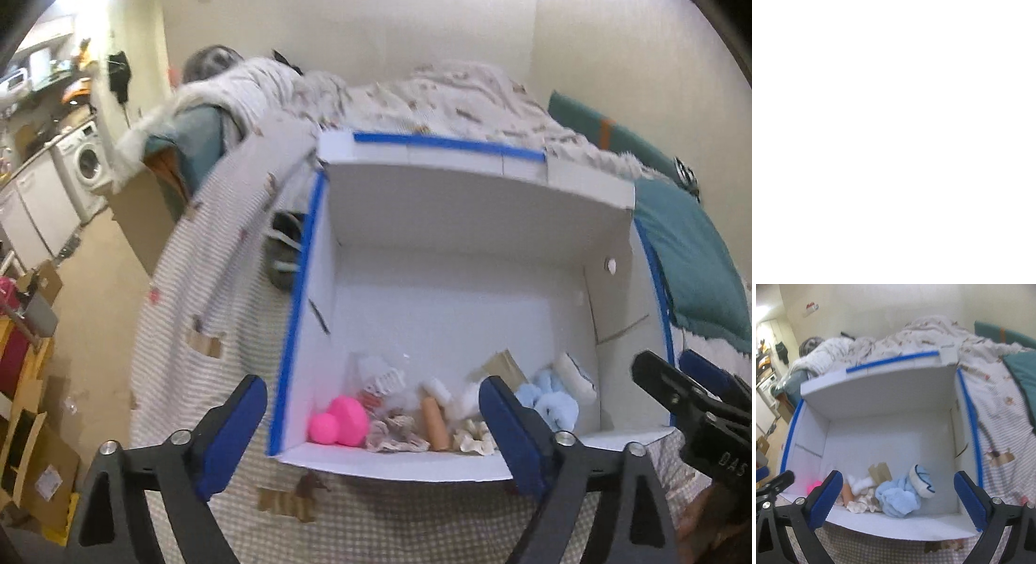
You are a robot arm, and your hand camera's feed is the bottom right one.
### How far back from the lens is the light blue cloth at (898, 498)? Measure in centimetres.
~17.1 cm.

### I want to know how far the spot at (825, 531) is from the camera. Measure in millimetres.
~187 mm.

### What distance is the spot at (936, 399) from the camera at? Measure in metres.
~0.257 m.

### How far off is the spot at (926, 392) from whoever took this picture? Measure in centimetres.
~24.4 cm.

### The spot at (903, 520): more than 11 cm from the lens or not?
Yes.

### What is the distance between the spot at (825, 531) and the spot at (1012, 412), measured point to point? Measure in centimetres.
~53.6 cm.

